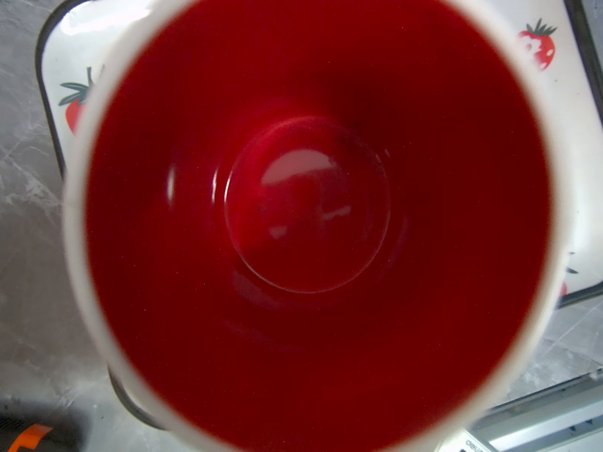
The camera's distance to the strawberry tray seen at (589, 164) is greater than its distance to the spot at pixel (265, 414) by 0.114 meters.
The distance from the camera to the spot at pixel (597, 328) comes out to 0.183 meters.
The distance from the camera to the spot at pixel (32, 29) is 0.175 meters.
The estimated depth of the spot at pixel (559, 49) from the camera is 0.176 meters.
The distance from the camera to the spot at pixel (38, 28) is 0.175 meters.
